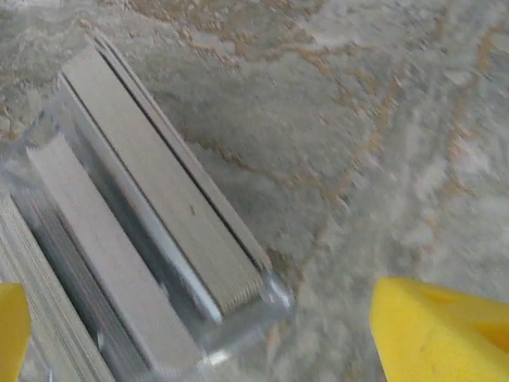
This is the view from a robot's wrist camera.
* **required lateral move for the credit cards near (156,205):** left
